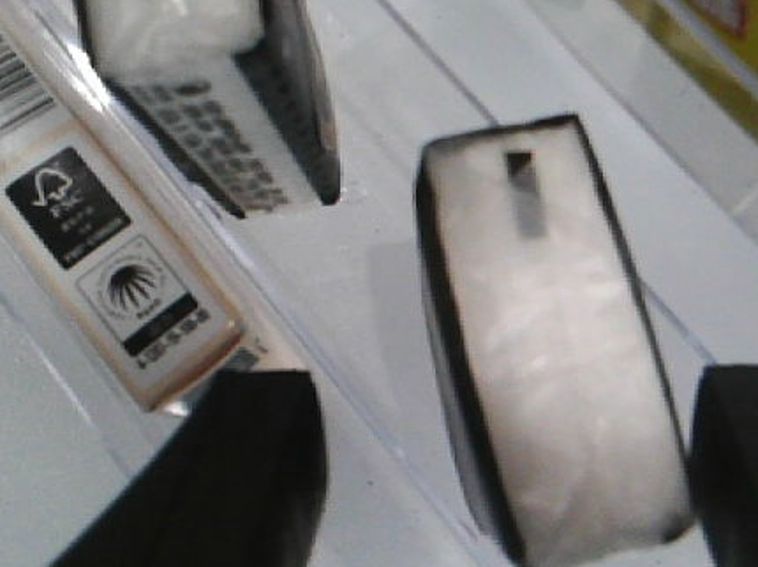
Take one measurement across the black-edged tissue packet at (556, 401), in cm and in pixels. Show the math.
Physical span: about 5.4 cm
Edges: (483, 130), (598, 558)
Apparent span = sqrt((598 - 483)^2 + (558 - 130)^2) = 443 px
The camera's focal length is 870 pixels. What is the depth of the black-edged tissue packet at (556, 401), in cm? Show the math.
Distance from the camera = focal length * physical span / apparent span = 870 * 5.4 / 443 = 10.6 cm
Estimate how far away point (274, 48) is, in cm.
12.6
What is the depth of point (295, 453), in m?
0.101
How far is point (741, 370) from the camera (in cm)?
11.4
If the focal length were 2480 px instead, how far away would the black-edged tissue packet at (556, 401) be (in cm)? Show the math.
Distance from the camera = focal length * physical span / apparent span = 2480 * 5.4 / 443 = 30.2 cm
